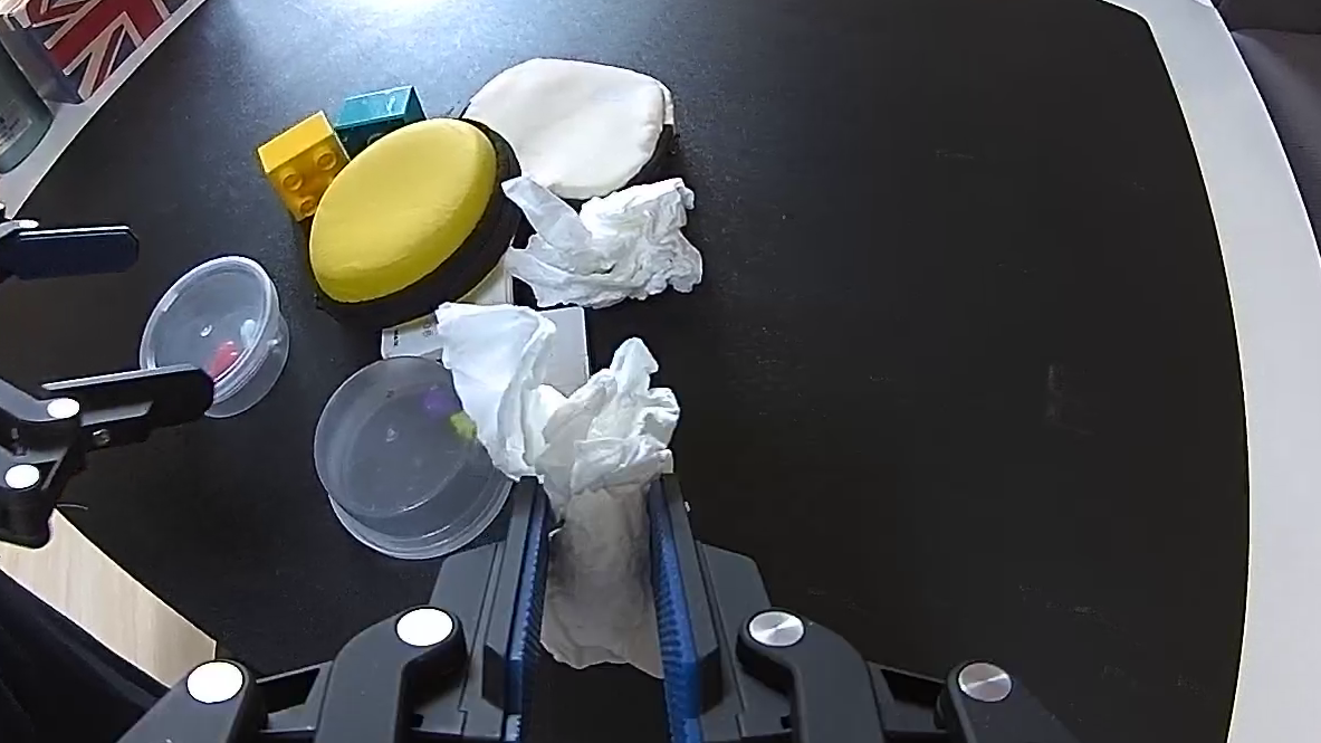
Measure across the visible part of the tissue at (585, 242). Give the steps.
Actual size ≈ 4.9 cm
Edge pixels: (527, 242), (690, 243)
Size in pixels = √((690 - 527)² + (243 - 242)²) = 163 px
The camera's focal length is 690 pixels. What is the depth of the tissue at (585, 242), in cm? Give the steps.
Distance from the camera = focal length · actual size / size in pixels = 690 · 4.9 / 163 = 20.7 cm
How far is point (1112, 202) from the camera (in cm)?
21.7
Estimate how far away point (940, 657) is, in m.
0.15
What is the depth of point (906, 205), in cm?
22.9
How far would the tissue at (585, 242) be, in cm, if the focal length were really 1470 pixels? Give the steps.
Distance from the camera = focal length · actual size / size in pixels = 1470 · 4.9 / 163 = 44.2 cm
